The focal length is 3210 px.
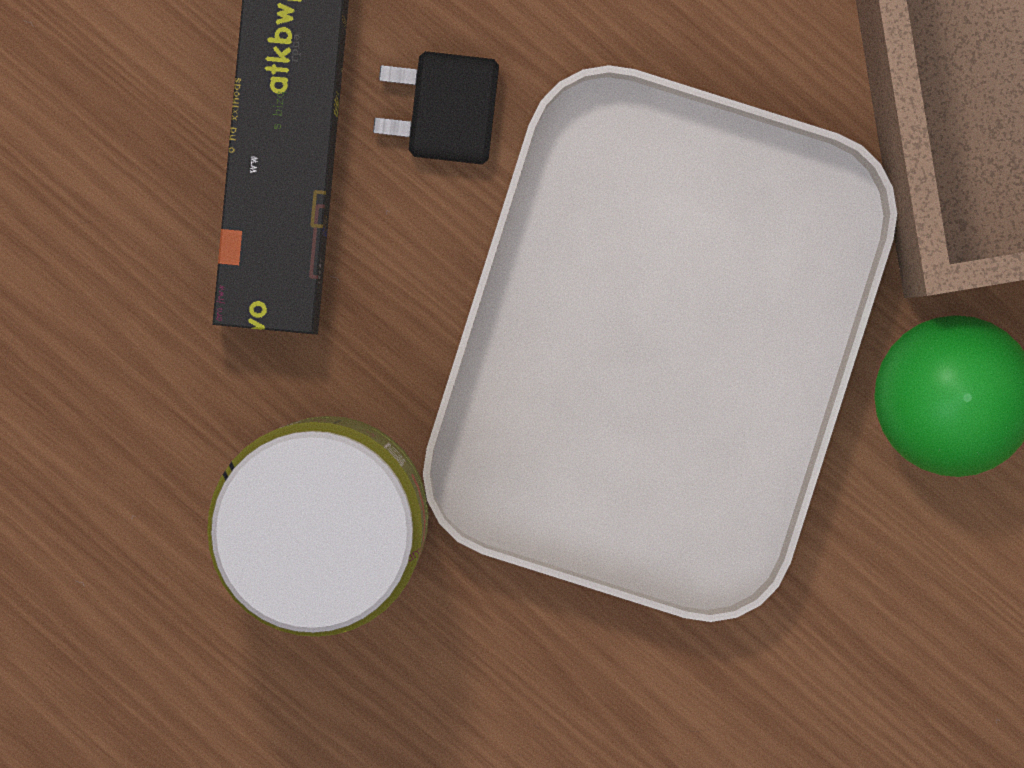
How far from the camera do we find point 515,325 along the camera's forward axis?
1.35m

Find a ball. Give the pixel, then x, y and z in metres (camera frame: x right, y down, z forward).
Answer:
(953, 396), at (0.178, 0.005, 1.292)

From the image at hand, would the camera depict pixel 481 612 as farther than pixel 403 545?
Yes

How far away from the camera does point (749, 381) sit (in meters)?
1.35

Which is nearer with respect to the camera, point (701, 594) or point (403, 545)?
point (403, 545)

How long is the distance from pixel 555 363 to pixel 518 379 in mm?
17

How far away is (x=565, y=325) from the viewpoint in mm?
1355

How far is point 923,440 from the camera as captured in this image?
4.271ft

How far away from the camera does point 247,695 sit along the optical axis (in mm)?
1360

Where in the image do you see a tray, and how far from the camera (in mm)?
(659, 343), 1355 mm

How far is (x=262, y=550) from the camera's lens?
1.24 meters

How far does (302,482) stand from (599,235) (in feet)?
0.64

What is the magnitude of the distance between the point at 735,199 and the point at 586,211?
63mm

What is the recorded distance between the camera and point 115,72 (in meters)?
1.36

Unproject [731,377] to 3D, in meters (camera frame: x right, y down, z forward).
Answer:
(0.093, -0.003, 1.355)

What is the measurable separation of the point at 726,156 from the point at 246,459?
10.12 inches

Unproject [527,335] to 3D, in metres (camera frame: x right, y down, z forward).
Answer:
(0.007, -0.020, 1.355)

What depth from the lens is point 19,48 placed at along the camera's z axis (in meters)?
1.36
